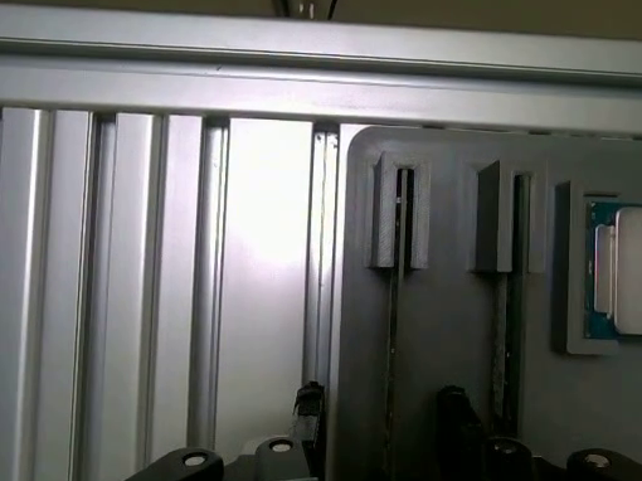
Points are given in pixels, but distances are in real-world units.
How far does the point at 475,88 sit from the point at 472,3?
3.338ft

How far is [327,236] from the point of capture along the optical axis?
0.177 meters

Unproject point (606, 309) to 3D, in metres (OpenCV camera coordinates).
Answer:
(0.092, 0.022, 0.156)

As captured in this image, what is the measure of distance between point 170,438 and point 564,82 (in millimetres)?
193

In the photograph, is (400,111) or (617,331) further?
(400,111)

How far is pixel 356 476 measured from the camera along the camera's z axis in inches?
6.47

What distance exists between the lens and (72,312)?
0.172 m

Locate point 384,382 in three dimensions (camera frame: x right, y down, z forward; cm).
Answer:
(2.2, 4.8, 16.7)

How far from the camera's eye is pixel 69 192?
0.576ft

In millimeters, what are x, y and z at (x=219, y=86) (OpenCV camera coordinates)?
(-36, -54, 178)

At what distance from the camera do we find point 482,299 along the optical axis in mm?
169

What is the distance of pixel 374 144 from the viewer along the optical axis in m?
0.172

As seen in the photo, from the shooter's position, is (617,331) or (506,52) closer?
(617,331)

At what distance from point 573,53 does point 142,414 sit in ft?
0.662

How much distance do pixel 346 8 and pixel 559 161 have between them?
3.259 feet

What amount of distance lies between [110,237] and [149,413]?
0.205 feet

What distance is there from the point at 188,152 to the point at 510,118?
0.382ft

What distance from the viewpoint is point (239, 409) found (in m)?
0.170

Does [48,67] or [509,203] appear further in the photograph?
[48,67]

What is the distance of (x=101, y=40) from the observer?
17.8 cm

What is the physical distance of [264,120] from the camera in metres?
0.178
